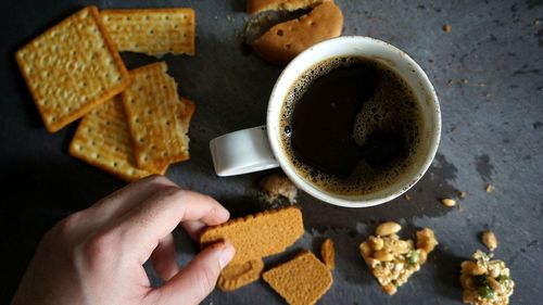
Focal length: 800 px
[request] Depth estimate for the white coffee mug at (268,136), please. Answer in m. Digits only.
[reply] 0.419
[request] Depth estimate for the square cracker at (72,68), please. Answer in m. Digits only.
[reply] 0.488
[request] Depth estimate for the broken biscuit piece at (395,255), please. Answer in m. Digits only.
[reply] 0.474
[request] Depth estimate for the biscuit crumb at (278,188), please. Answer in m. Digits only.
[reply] 0.476
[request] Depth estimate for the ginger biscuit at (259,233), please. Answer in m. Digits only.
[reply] 0.473
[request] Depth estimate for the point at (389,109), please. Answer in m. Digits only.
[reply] 0.442
